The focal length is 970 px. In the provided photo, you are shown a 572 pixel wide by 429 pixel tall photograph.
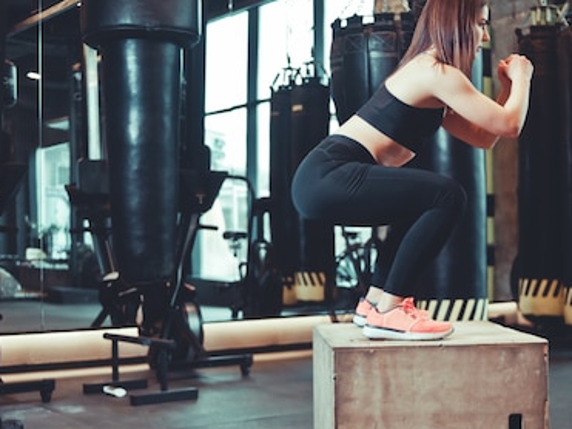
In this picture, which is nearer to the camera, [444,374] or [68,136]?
[444,374]

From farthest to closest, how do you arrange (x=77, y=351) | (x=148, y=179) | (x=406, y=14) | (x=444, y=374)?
1. (x=77, y=351)
2. (x=406, y=14)
3. (x=148, y=179)
4. (x=444, y=374)

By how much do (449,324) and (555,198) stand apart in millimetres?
3346

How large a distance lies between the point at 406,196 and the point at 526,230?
3.67 m

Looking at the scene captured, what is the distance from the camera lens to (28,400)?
16.6 feet

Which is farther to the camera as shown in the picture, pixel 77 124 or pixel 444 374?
pixel 77 124

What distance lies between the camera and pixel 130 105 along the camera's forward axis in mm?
4164

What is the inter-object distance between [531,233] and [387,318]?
3617mm

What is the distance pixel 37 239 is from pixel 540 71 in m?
3.37

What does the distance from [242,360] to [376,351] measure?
125 inches

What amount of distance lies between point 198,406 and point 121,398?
496mm

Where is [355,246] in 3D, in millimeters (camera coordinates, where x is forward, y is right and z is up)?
(7559, 534, -245)

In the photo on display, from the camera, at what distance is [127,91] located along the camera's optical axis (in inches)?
164

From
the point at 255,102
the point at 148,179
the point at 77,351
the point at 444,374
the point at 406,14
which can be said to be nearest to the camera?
the point at 444,374

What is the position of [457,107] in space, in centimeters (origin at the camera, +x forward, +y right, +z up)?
(294, 51, 32)

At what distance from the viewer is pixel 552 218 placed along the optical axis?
6.22m

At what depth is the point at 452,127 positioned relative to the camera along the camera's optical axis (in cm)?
333

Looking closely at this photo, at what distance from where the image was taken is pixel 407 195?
116 inches

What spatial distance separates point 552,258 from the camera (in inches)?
244

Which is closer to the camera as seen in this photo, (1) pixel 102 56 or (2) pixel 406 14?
(1) pixel 102 56

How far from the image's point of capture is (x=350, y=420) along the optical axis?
2.80m

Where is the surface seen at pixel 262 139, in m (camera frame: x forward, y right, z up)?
(7.21, -0.17, 0.55)

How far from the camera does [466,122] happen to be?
3.33m
